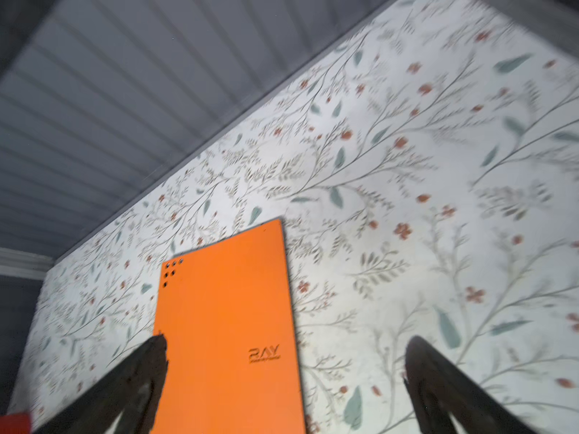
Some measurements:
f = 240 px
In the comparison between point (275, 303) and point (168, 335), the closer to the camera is point (275, 303).
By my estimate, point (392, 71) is 339 millimeters from the camera.
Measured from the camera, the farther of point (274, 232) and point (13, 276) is point (13, 276).
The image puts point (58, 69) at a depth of 376 millimeters.
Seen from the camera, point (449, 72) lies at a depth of 296 millimeters.
